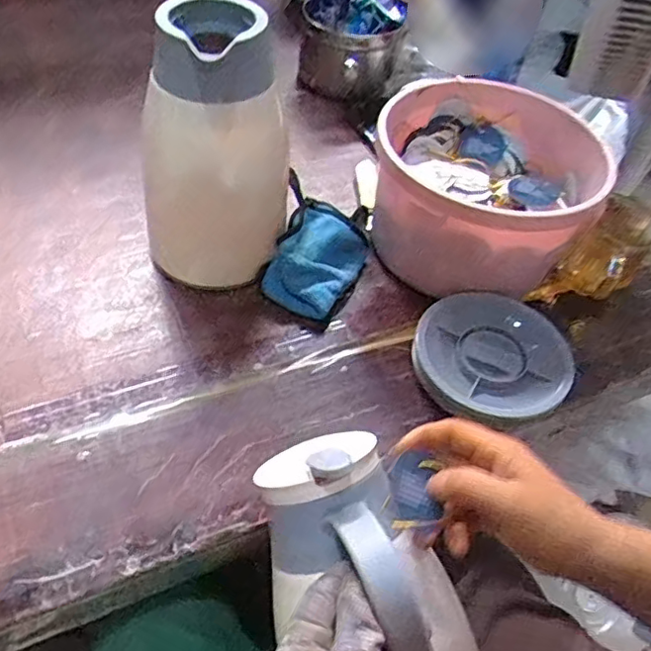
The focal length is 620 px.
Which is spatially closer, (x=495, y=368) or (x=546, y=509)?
(x=546, y=509)

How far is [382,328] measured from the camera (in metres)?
0.610

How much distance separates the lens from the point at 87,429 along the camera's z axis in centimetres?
50.8

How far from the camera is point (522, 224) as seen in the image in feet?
1.718

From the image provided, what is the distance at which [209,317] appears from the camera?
600 mm

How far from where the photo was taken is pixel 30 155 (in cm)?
73.5

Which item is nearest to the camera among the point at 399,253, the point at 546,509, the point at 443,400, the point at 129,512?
the point at 546,509

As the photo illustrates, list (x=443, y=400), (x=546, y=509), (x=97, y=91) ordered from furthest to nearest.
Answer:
(x=97, y=91) > (x=443, y=400) > (x=546, y=509)

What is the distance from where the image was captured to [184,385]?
1.783 ft

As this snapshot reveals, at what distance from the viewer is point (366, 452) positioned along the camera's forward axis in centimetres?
41.4

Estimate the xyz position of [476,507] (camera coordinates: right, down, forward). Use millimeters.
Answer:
(96, 116, 394)

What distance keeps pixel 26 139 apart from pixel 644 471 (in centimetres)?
83.7

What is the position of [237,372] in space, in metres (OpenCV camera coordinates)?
(-0.079, 0.043, 0.561)

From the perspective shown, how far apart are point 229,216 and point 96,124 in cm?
32.2

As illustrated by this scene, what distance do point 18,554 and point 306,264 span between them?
0.342 m

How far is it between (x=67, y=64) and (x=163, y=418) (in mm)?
591

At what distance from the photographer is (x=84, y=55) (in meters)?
0.857

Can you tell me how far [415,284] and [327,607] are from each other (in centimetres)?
35.7

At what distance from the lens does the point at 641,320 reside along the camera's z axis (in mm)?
645

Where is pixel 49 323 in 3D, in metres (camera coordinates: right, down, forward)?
(-0.255, -0.002, 0.573)

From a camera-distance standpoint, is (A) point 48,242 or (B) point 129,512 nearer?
(B) point 129,512

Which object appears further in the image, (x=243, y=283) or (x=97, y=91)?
(x=97, y=91)

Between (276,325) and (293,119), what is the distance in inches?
14.97
